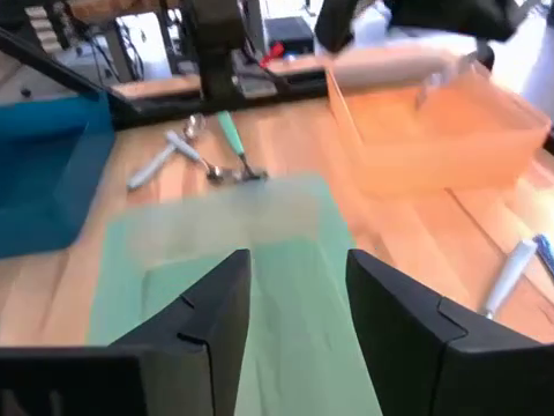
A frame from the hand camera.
From the lens, the point at (380, 78) is about 563 millimeters away.
From the lens, the point at (297, 80) is about 601 millimeters away.
From the lens, the point at (552, 379) is about 39 millimeters away.
From the lens, the point at (259, 384) is about 261 millimeters away.
From the lens, the point at (416, 356) is about 67 millimeters away.
From the lens, the point at (193, 106) is about 563 millimeters away.
The point at (551, 339) has a depth from the camera of 267 millimeters.
